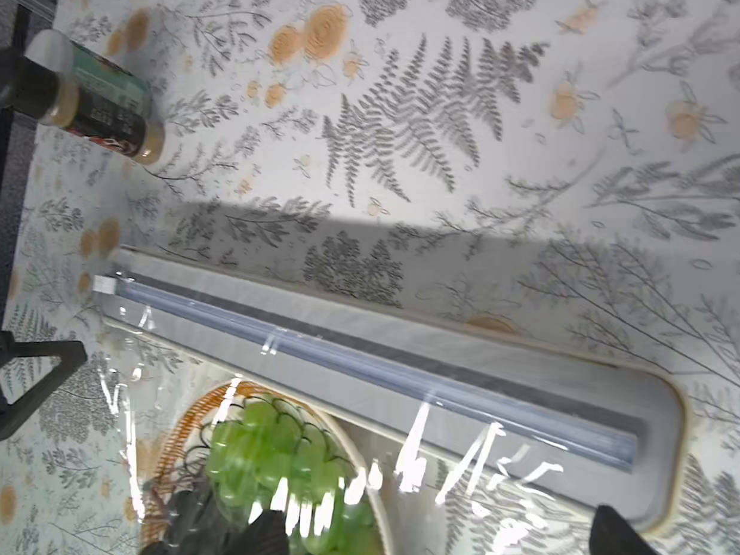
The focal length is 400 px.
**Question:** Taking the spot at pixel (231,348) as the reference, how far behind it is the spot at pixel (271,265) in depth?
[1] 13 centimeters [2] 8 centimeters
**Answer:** 2

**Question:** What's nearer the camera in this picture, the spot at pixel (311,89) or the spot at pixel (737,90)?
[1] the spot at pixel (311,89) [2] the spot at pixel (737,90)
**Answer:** 2

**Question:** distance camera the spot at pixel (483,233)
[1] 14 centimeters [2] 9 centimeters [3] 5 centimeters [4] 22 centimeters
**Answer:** 4

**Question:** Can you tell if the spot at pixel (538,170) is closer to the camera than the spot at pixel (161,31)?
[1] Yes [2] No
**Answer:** 1

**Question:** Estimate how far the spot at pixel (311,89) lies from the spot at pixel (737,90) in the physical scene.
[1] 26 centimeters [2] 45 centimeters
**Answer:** 1

